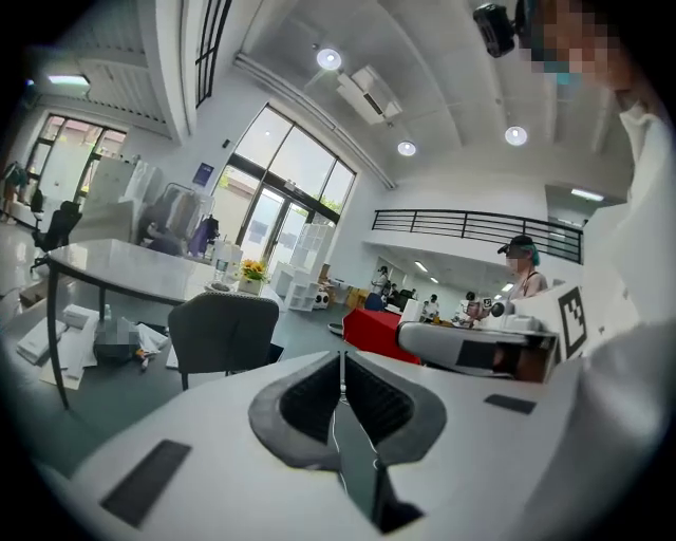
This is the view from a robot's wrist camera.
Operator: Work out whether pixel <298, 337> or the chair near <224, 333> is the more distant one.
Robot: Pixel <298, 337>.
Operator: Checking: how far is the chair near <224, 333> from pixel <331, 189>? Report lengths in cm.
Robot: 503 cm.
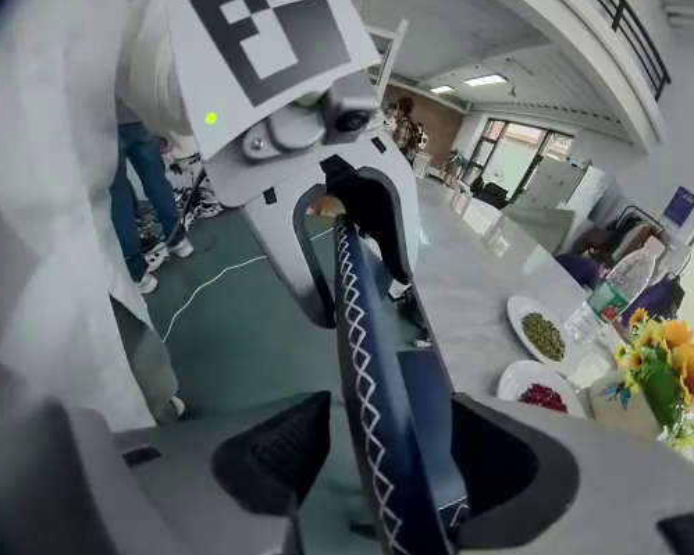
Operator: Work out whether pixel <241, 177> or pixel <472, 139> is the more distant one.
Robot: Pixel <472, 139>.
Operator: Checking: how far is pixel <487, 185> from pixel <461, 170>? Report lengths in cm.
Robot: 332 cm.
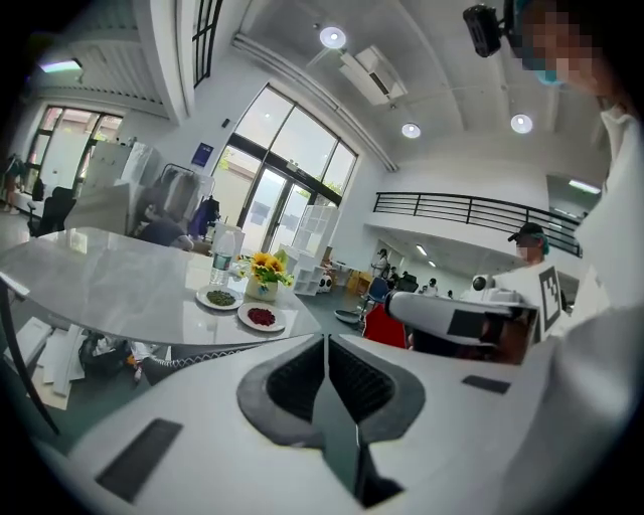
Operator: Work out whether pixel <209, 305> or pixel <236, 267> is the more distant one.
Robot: Pixel <236, 267>.
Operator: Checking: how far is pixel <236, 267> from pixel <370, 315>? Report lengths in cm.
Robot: 101 cm.
